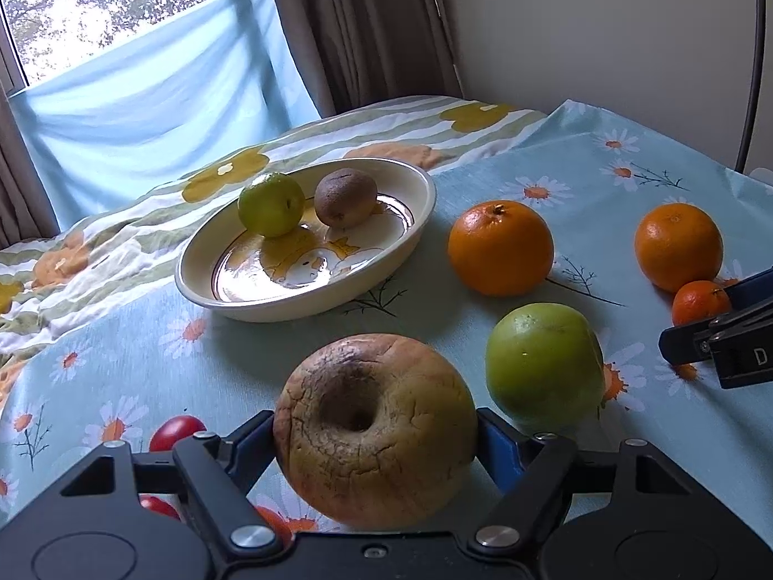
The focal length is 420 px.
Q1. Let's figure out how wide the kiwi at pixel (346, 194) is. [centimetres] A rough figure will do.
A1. ~5 centimetres

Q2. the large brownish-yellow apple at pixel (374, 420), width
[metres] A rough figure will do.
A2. ~0.07 metres

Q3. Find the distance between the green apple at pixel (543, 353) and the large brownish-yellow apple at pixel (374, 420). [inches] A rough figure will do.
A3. ~3 inches

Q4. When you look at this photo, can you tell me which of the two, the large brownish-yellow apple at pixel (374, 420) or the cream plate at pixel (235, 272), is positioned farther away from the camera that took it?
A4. the cream plate

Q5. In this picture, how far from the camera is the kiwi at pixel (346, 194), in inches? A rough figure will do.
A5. ~12 inches

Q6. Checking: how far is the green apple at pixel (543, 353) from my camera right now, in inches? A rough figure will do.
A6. ~6 inches

